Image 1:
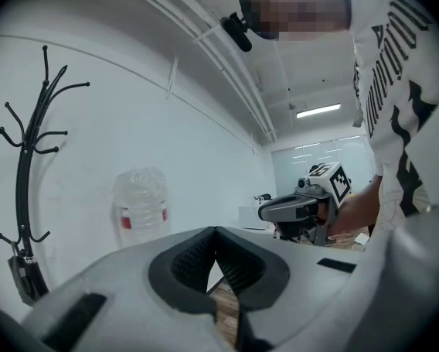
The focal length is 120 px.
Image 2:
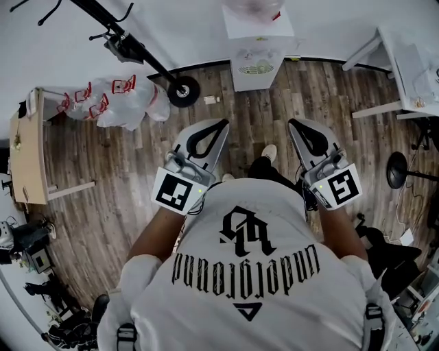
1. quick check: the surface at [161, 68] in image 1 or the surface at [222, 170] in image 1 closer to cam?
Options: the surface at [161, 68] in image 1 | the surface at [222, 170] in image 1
the surface at [161, 68] in image 1
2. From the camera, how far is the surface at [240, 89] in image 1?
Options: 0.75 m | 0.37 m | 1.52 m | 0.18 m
1.52 m
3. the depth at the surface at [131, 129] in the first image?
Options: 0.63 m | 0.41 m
0.63 m
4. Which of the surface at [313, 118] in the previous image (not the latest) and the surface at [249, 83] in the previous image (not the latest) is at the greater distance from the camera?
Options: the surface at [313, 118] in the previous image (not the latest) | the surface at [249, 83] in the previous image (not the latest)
the surface at [313, 118] in the previous image (not the latest)
